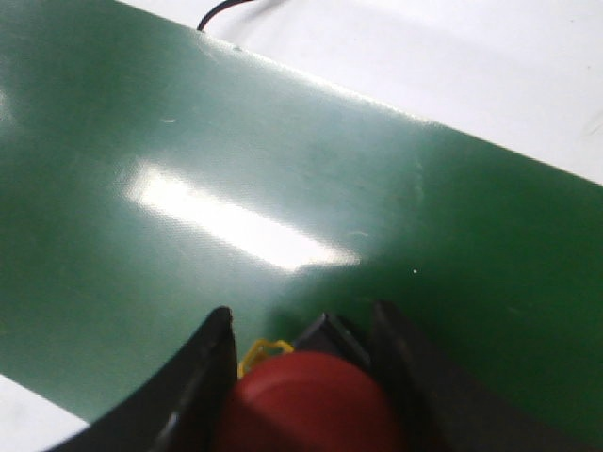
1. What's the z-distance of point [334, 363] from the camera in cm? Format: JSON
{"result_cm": 10.0}
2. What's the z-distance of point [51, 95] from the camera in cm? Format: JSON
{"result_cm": 18.6}
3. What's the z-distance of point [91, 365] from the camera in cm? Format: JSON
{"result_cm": 16.8}
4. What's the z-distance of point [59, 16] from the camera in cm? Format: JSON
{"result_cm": 19.1}
